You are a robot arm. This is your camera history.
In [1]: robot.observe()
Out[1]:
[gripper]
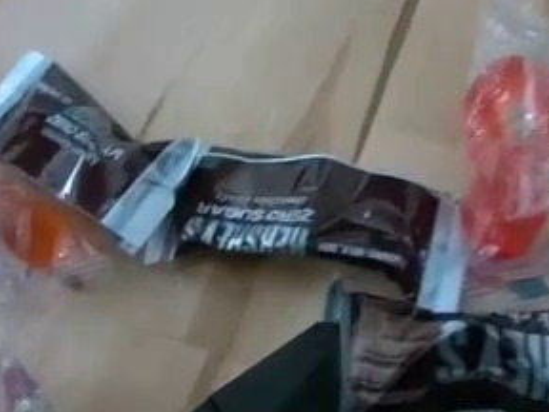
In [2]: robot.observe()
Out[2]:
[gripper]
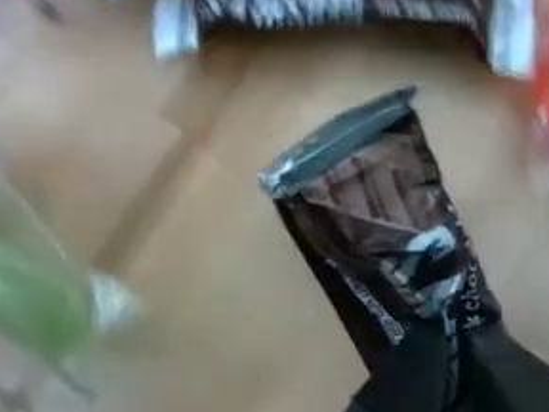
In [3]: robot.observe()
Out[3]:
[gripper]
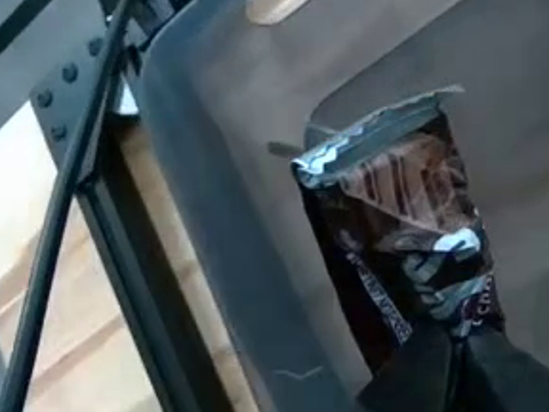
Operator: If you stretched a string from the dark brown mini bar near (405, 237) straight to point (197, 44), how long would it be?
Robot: around 22.8cm
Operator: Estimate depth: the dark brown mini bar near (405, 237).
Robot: around 9.9cm
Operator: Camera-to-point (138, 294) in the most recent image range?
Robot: around 30.1cm
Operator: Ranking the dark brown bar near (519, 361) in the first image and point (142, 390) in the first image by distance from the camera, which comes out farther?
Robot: point (142, 390) in the first image
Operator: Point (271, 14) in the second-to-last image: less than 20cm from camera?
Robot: yes
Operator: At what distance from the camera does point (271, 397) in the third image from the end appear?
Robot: around 7.6cm
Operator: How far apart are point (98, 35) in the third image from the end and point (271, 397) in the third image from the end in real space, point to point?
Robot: around 13.8cm
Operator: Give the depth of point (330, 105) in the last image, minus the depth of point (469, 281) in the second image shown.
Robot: 16.7cm
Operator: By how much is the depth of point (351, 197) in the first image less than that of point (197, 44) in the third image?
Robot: 17.4cm
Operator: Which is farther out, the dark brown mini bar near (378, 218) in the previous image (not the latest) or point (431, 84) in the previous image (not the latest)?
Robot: point (431, 84) in the previous image (not the latest)
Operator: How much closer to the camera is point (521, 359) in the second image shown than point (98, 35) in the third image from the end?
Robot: 10.2cm
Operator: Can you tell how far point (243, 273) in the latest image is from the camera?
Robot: around 28.2cm
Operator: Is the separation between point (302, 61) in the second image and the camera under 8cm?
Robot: no
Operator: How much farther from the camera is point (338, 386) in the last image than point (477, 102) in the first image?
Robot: 11.4cm
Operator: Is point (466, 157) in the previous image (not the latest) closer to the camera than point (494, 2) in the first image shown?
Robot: yes
